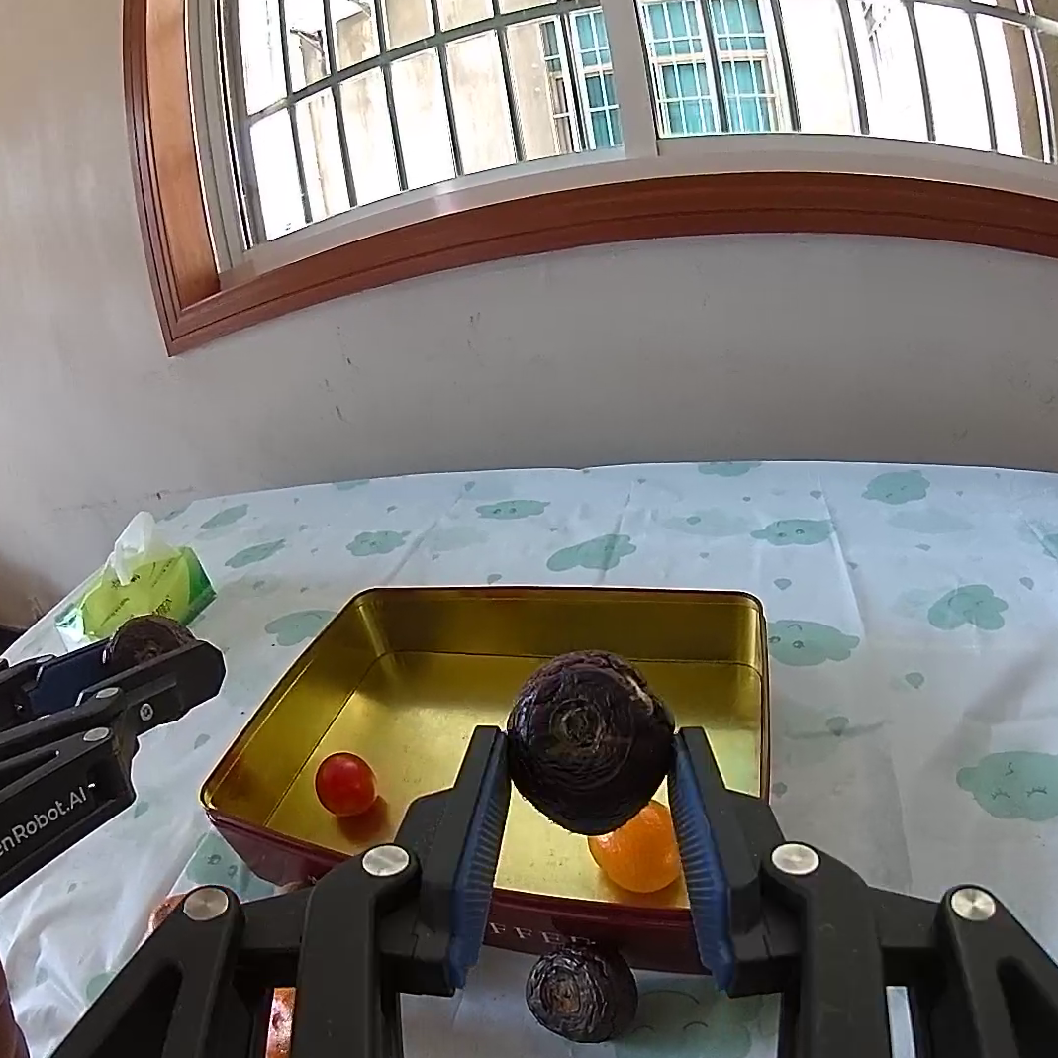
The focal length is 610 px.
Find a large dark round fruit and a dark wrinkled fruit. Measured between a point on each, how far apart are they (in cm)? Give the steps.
Large dark round fruit: pixel (589, 732), depth ≈ 11.0 cm
Dark wrinkled fruit: pixel (578, 992), depth ≈ 16.6 cm
Gap in the image plane ≈ 10.4 cm
Depth gap = 16.6 - 11.0 = 5.6 cm
Total distance = √(gap in the image plane² + depth gap²) = √(10.4² + 5.6²) = 11.8 cm
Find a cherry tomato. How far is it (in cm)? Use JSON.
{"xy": [346, 786], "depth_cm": 26.1}
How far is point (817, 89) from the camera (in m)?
0.577
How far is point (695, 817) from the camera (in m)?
0.089
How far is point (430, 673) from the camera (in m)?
0.359
